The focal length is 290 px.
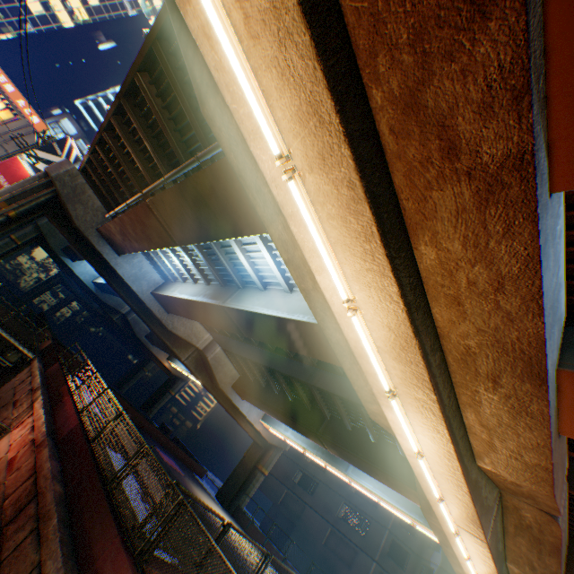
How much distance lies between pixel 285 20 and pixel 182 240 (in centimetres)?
974

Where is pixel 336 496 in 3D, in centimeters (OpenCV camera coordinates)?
(599, 2520, 3453)

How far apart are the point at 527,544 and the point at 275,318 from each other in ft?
35.9

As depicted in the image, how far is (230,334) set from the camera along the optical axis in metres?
21.9

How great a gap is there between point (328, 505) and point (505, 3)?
42755 millimetres

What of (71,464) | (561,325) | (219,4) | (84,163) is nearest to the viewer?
(219,4)

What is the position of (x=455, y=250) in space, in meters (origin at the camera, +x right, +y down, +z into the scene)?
(2.25, -0.49, 3.84)

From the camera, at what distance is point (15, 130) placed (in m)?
24.5

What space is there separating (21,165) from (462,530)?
38582 millimetres

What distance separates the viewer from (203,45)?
3.43 metres

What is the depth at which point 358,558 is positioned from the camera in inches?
1150

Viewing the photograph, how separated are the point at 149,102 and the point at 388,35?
9.36 m

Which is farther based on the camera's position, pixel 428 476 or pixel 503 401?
pixel 428 476

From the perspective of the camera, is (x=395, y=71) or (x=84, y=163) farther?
(x=84, y=163)

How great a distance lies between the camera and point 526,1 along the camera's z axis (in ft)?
7.32

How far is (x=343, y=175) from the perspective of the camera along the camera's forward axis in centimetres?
341

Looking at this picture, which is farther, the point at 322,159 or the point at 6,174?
the point at 6,174

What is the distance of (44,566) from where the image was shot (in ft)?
18.8

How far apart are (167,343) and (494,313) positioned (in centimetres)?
2381

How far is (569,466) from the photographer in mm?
9609

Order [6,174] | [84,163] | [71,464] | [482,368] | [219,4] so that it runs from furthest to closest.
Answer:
[6,174] > [84,163] > [71,464] > [482,368] > [219,4]

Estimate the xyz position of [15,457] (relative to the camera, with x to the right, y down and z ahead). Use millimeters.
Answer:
(-9461, 5958, 10008)

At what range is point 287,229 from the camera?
5684 millimetres
